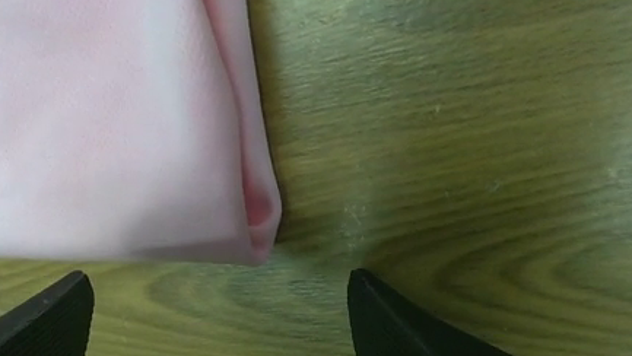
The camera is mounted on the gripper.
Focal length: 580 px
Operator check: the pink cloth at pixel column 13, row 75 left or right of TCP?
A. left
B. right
A.
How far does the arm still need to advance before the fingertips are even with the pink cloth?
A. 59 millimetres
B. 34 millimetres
A.
